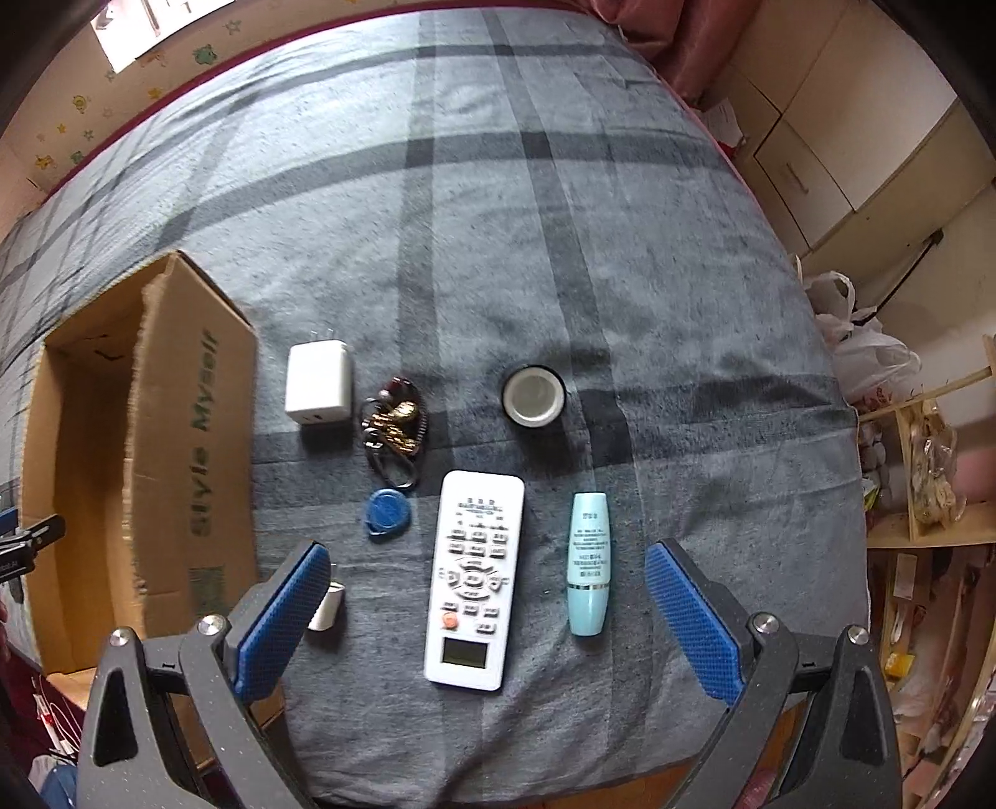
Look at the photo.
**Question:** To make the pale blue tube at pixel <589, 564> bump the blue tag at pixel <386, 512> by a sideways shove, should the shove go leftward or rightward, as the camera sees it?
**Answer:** leftward

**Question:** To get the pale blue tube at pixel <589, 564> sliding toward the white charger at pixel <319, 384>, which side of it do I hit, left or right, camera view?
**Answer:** right

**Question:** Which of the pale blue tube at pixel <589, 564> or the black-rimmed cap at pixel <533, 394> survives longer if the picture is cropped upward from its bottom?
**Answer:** the black-rimmed cap

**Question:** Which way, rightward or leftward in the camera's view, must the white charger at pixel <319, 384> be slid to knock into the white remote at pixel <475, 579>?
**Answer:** rightward

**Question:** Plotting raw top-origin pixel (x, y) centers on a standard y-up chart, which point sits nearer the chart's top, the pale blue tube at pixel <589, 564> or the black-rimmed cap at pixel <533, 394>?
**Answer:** the pale blue tube

